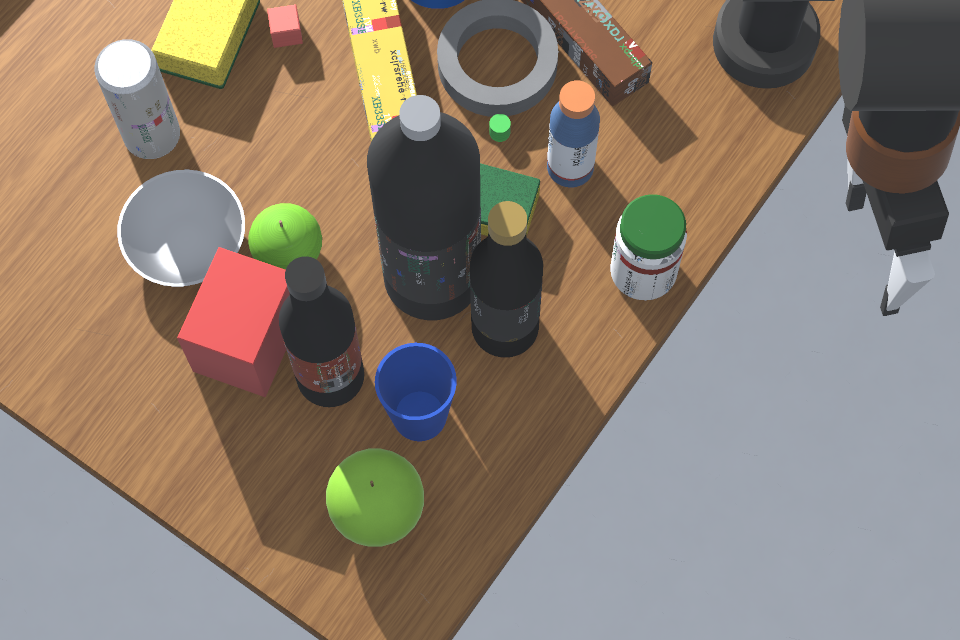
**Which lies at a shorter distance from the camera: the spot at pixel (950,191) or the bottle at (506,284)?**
the bottle at (506,284)

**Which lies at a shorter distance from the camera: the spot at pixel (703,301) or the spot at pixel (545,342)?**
the spot at pixel (545,342)

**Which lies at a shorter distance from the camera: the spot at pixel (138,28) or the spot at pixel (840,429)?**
the spot at pixel (138,28)

